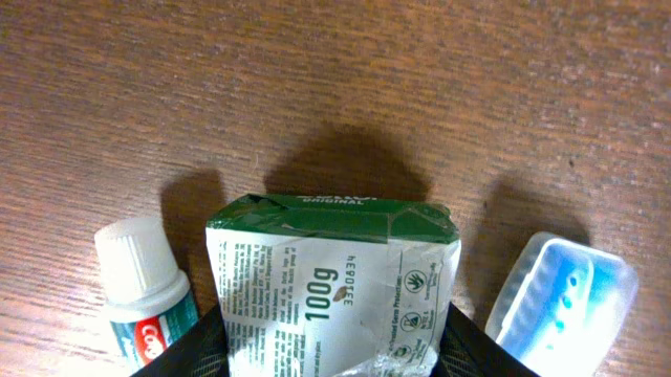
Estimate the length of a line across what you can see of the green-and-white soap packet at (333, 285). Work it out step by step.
Actual span ≈ 5.0 cm
Endpoints: (215, 285), (453, 285)
Span in the image = 453 - 215 = 238 px
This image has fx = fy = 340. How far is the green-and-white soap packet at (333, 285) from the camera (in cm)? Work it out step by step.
Depth = focal length × actual span / span in the image = 340 × 5.0 / 238 = 7.1 cm
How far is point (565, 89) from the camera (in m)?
0.08
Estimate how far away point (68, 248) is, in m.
0.11
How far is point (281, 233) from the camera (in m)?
0.07
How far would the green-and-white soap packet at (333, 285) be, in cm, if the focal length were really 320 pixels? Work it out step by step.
Depth = focal length × actual span / span in the image = 320 × 5.0 / 238 = 6.7 cm
